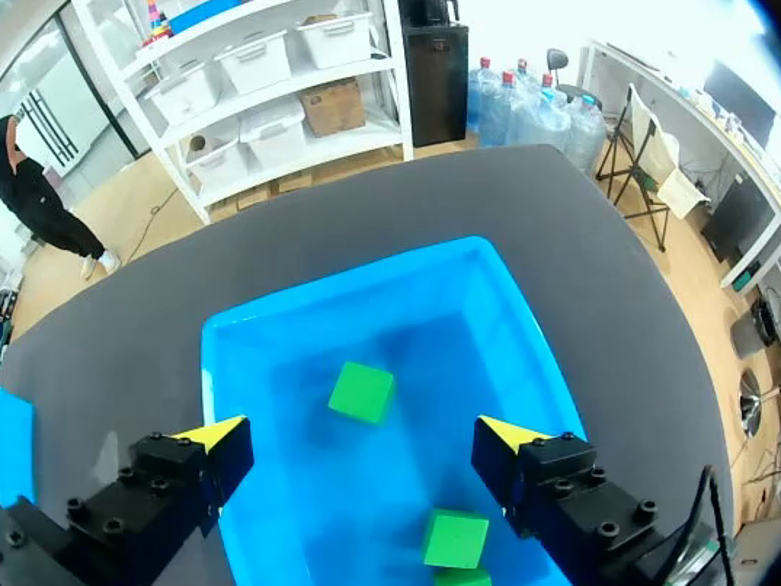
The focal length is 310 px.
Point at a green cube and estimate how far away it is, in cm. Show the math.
Position in the image: (361, 396)
Endpoints: (336, 383), (388, 401)
Apparent size = √((388 - 336)² + (401 - 383)²) = 55 px
Real size ≈ 3.1 cm
Depth = focal length · real size / apparent size = 310 · 3.1 / 55 = 17.5 cm
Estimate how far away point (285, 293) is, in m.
0.160
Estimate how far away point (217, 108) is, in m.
0.942
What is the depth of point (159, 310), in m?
0.265
